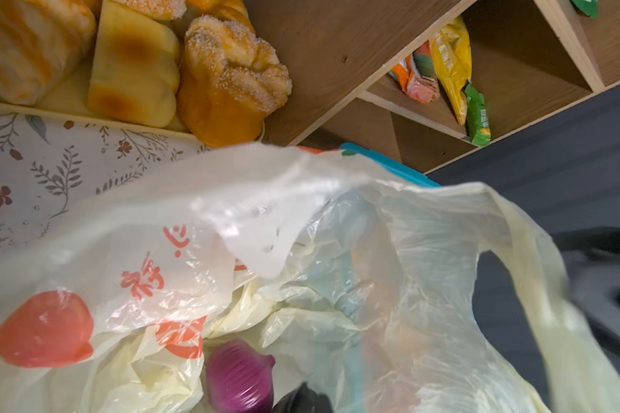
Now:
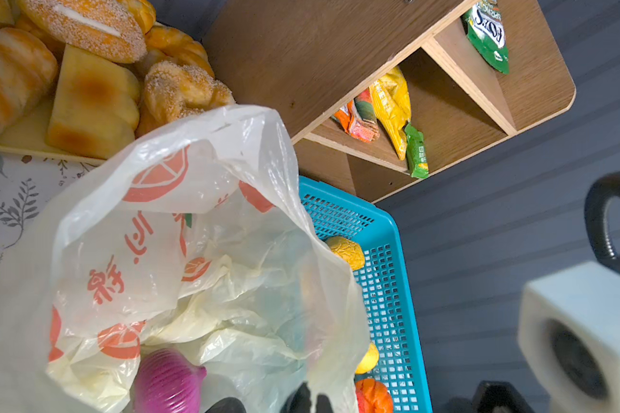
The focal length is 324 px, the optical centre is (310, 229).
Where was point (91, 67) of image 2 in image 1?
[130, 23]
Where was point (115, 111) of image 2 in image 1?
[156, 72]
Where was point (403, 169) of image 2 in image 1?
[462, 135]
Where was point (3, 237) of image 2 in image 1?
[49, 206]
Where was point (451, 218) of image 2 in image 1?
[511, 192]
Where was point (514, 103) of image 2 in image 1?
[603, 53]
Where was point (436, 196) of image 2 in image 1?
[497, 166]
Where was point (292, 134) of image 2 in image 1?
[346, 96]
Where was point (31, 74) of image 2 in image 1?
[70, 32]
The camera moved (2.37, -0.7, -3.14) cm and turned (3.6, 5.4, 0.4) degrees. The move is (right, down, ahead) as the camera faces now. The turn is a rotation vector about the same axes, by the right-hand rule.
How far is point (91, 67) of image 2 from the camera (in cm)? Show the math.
In image 1: (130, 23)
Lens distortion: small, but non-square pixels can throw off triangulation
Depth ≈ 33.7 cm
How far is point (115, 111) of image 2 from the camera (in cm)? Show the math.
In image 1: (156, 72)
Lens distortion: small, but non-square pixels can throw off triangulation
Depth ≈ 34.2 cm
